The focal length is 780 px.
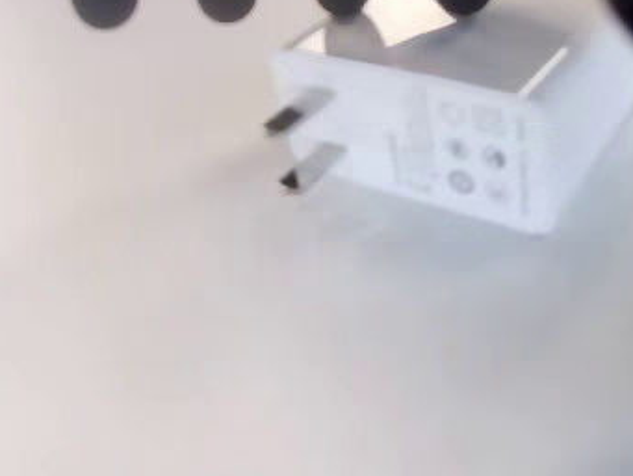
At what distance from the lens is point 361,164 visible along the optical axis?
167 millimetres

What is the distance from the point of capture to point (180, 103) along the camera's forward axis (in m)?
0.21

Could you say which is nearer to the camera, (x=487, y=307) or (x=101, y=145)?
(x=487, y=307)

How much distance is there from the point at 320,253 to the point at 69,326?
0.175 ft

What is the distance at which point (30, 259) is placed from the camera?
0.17 m

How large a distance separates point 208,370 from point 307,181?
0.05 m

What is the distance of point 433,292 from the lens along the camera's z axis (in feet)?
0.46

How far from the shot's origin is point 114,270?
0.16 meters

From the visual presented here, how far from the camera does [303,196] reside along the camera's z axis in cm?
16.9

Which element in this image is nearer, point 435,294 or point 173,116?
point 435,294

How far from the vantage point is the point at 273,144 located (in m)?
0.19

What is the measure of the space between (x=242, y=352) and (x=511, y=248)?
5.4 cm

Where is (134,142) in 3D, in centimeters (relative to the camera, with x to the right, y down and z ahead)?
(-4.8, -2.5, 20.1)

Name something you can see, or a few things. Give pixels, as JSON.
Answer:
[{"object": "charger", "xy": [461, 119]}]

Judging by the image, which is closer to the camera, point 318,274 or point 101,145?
point 318,274

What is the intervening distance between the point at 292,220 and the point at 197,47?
3.91 inches

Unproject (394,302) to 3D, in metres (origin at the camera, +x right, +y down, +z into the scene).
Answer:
(0.014, 0.012, 0.140)

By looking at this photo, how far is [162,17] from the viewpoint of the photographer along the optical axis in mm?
266
